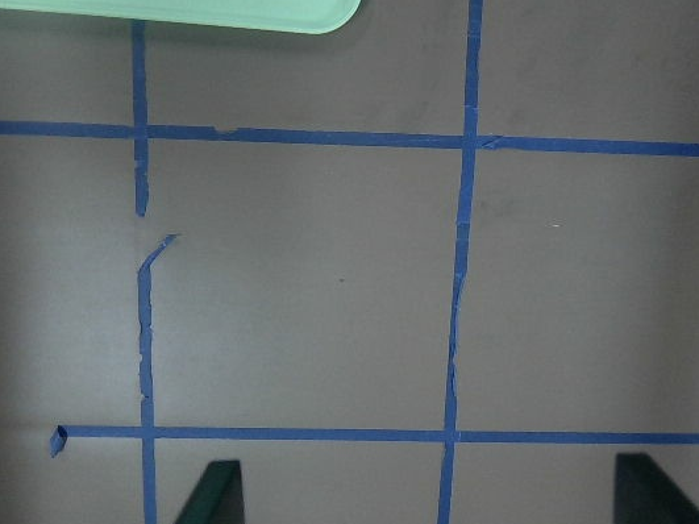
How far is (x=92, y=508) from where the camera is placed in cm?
51.0

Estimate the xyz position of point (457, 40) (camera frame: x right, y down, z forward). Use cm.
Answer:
(7.9, -16.2, 44.0)

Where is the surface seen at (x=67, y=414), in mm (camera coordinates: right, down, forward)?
(-222, 120, 495)

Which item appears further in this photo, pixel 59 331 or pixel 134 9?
pixel 59 331

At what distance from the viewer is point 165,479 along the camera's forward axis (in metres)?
0.505

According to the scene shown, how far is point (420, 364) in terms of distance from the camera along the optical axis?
1.593 ft

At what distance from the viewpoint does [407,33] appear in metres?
0.440

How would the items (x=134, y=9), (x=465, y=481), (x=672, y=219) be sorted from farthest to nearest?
(x=465, y=481) → (x=672, y=219) → (x=134, y=9)

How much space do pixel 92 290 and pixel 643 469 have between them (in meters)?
0.432

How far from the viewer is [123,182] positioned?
0.462 m

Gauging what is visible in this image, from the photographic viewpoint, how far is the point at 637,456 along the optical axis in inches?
5.47

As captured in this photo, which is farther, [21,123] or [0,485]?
[0,485]

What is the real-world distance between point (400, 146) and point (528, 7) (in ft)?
0.448

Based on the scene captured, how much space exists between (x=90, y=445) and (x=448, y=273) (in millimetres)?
316

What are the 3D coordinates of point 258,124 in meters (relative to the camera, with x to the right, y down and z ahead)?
(-0.067, -0.102, 0.453)

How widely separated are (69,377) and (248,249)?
0.174 meters

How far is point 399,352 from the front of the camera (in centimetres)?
48.4

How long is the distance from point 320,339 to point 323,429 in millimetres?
76

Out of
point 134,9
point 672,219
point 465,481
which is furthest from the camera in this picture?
point 465,481

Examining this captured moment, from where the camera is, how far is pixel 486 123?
0.451 metres

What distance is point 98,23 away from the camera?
1.448 feet

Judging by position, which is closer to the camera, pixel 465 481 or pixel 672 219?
pixel 672 219

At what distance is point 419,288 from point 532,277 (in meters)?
0.089
